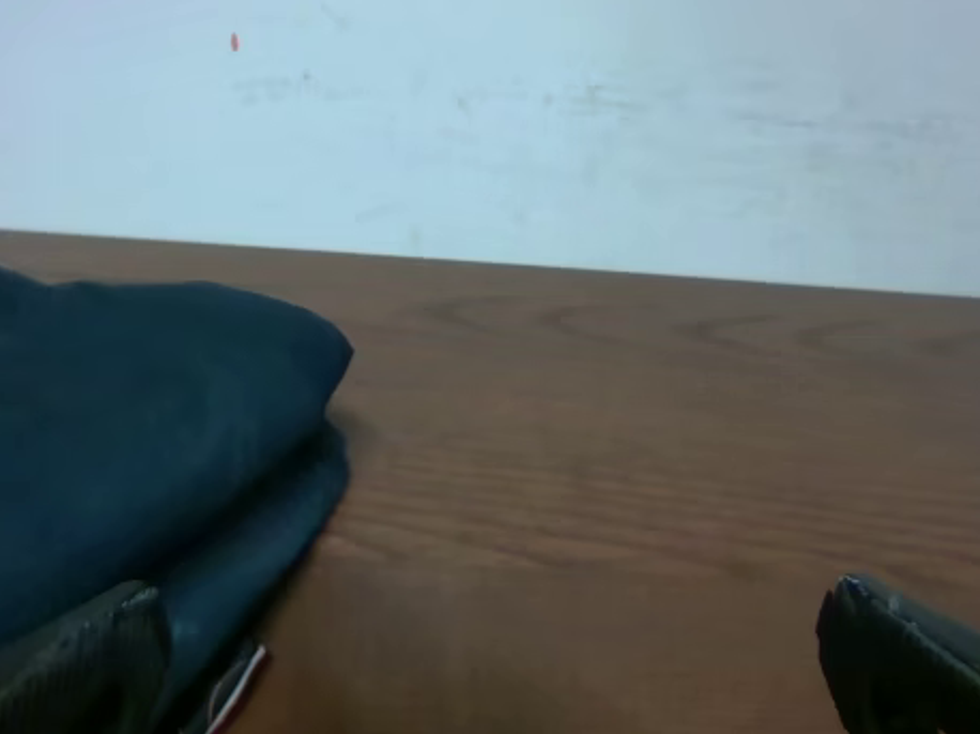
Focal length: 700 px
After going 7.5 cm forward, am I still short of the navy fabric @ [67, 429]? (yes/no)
yes
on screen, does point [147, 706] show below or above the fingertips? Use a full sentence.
In the image, point [147, 706] is below the fingertips.
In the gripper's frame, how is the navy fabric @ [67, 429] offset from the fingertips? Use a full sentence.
The TCP reaches the navy fabric @ [67, 429] after a tool-frame translation of 136 mm to the left, 42 mm down and 118 mm forward.
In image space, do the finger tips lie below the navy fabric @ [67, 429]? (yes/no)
Yes.
